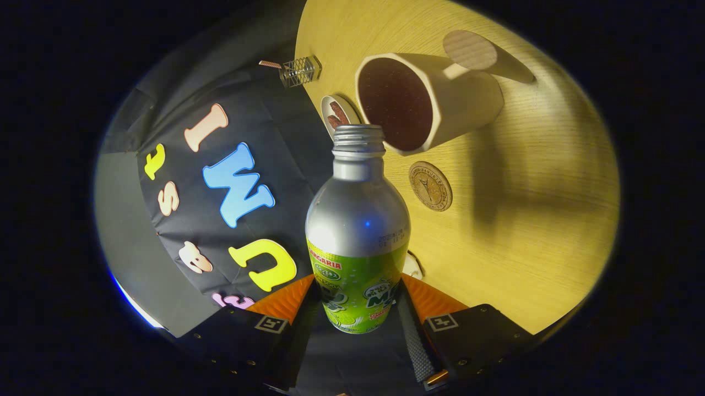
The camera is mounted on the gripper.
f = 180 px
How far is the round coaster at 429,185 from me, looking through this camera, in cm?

28.6

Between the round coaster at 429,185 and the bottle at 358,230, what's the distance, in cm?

24.3

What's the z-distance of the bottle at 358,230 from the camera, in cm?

8.1

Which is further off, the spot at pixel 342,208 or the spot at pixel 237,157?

spot at pixel 237,157

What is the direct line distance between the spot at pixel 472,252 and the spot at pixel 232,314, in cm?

35.0

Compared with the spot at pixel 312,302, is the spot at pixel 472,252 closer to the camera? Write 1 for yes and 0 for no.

0

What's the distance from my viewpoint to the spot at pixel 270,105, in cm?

61.4

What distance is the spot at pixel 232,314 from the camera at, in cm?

6.0

